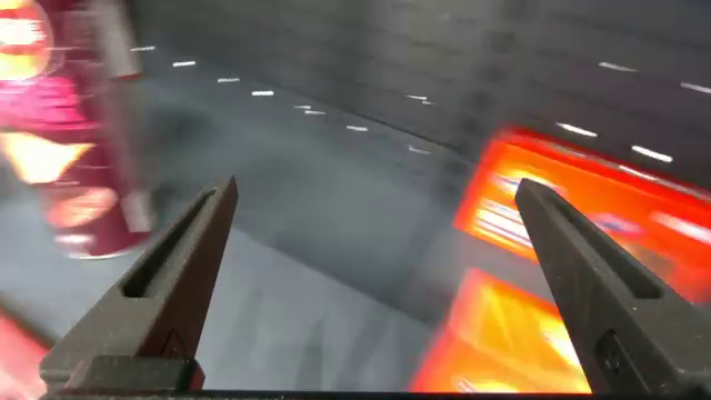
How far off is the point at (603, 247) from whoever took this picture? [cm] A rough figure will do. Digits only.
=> 9
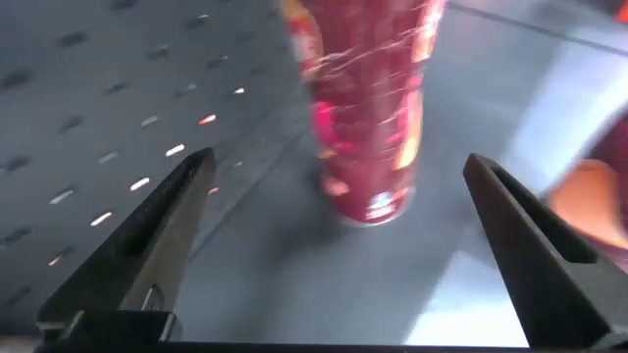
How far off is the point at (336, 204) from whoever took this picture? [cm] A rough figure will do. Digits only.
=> 24
